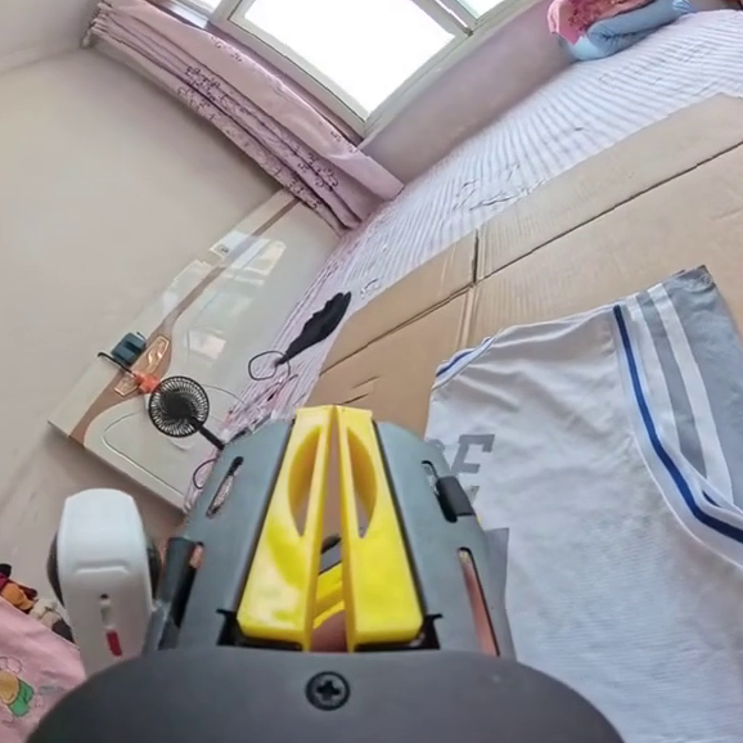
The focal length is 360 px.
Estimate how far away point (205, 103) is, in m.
2.42
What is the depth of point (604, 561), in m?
0.24
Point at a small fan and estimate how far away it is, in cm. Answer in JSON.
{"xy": [179, 405], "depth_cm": 135.6}
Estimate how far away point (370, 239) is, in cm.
217.0
